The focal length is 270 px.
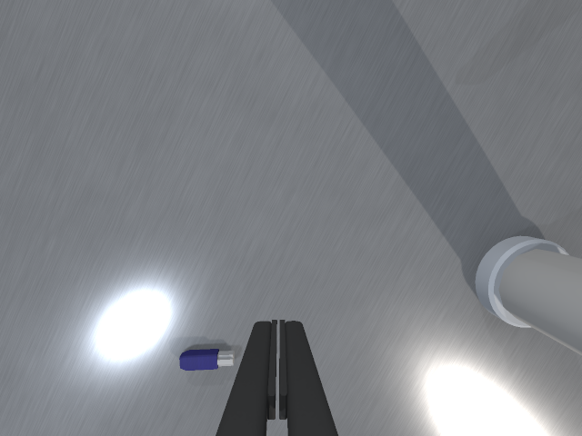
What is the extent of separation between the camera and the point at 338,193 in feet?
0.843

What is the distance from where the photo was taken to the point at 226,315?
0.873 ft

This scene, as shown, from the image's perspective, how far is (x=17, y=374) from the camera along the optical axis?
10.29 inches

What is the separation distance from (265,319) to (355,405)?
0.453 ft

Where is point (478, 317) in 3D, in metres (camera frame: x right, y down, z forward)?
(0.197, 0.105, 0.282)

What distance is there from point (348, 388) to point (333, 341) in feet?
0.187

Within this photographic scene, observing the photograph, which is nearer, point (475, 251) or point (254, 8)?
point (254, 8)

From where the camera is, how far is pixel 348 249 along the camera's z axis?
26.5 cm

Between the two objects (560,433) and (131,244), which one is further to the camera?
(560,433)

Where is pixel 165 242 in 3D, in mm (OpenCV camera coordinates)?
(-119, 23, 253)

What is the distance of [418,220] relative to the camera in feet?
0.869

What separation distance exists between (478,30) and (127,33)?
0.312 metres

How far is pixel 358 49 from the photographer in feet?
0.793

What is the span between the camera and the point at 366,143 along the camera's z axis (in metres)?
0.253

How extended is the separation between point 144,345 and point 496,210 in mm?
375

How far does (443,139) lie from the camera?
0.256 m

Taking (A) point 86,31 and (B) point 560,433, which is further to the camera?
(B) point 560,433
